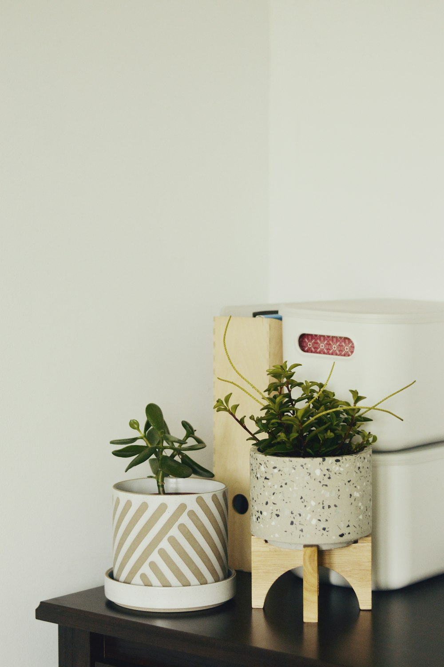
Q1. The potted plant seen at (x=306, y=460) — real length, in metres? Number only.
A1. 0.28

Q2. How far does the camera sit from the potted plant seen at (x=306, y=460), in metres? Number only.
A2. 1.29

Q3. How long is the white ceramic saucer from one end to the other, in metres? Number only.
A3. 0.15

